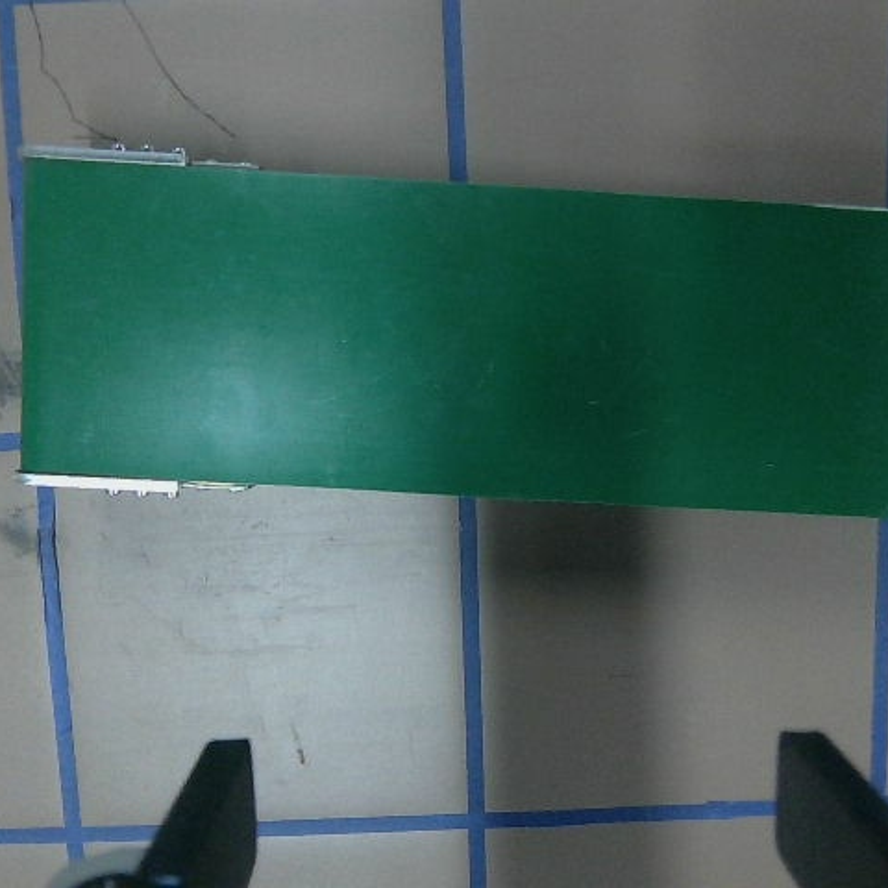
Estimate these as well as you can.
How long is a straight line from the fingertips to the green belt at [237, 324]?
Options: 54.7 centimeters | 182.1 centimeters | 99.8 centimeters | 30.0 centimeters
30.0 centimeters
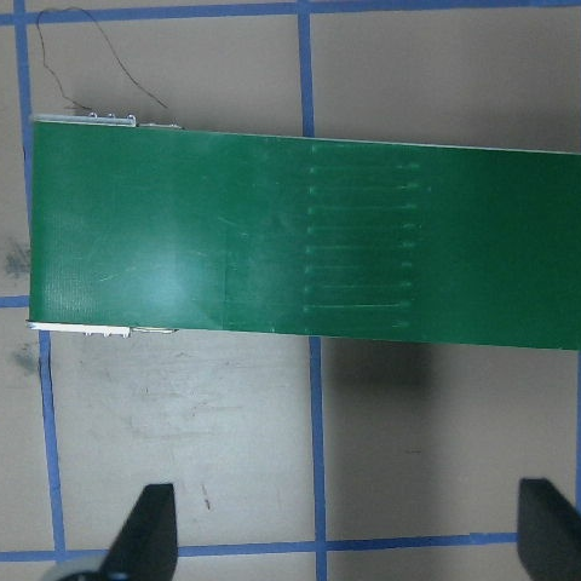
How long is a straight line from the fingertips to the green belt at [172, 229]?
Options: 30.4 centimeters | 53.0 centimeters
30.4 centimeters
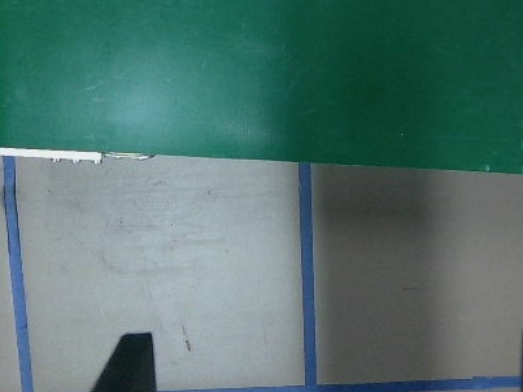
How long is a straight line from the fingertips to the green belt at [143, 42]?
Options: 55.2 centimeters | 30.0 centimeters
30.0 centimeters
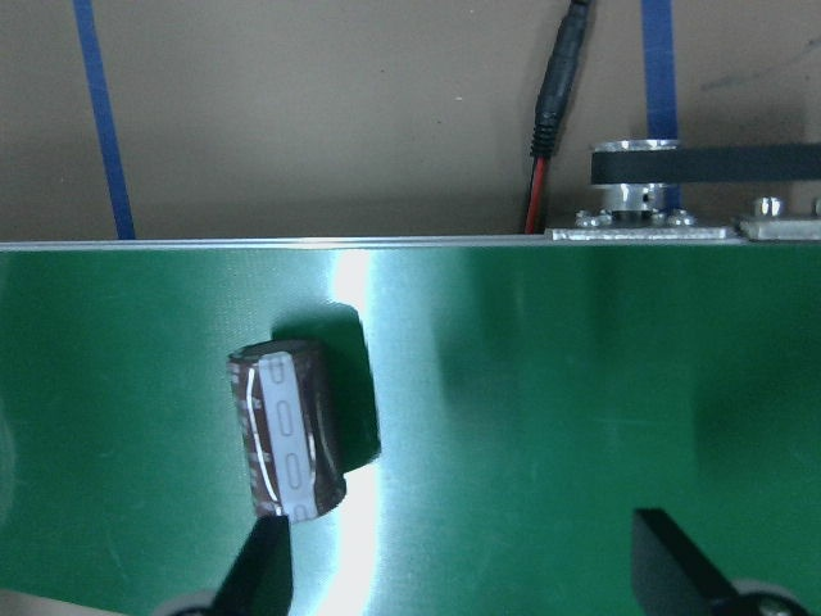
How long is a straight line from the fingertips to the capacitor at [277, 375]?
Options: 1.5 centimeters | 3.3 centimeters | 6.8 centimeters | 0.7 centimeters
6.8 centimeters
